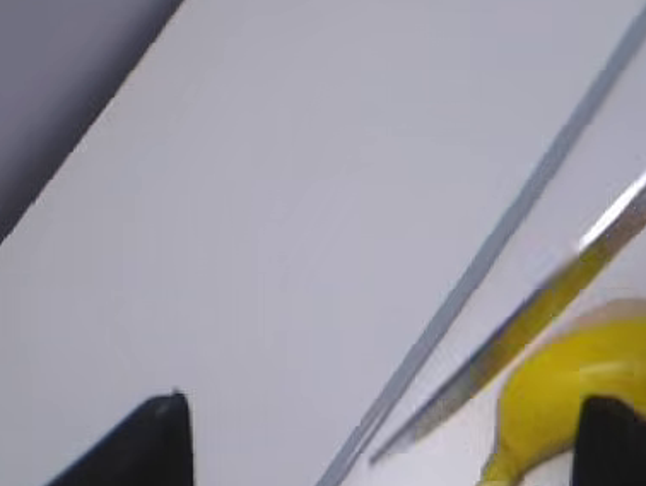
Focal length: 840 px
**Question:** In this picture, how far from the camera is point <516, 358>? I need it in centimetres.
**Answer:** 31.5 cm from the camera.

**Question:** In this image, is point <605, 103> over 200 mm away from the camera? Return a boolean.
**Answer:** true

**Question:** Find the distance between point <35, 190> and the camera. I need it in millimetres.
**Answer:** Looks like 449 mm.

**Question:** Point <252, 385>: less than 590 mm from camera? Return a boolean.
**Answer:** true

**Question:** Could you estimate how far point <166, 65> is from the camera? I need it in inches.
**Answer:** Its depth is about 16.8 in.

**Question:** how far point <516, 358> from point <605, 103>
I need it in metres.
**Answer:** Straight line: 0.108 m.

